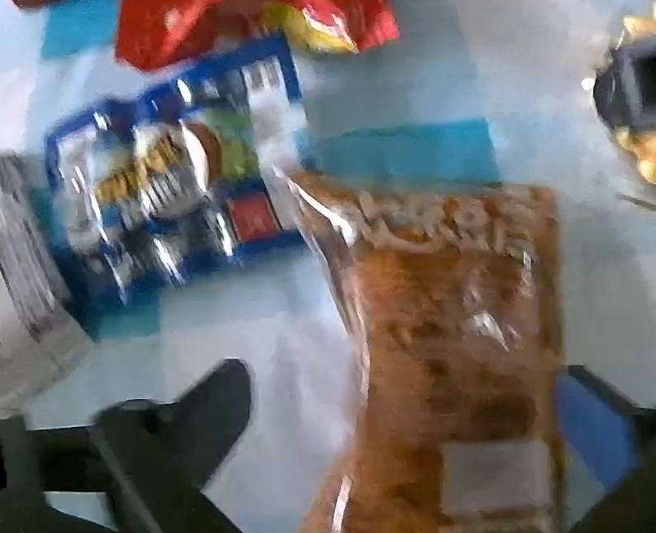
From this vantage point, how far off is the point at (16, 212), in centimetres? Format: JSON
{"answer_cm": 18.1}
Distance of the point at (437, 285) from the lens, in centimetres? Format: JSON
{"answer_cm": 15.1}
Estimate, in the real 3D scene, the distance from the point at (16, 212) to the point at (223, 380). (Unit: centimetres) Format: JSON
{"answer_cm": 10.2}
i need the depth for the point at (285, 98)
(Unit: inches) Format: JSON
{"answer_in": 7.4}
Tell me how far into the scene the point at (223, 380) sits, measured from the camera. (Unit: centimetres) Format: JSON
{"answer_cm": 12.9}
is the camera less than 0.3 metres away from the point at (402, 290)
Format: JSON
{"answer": true}
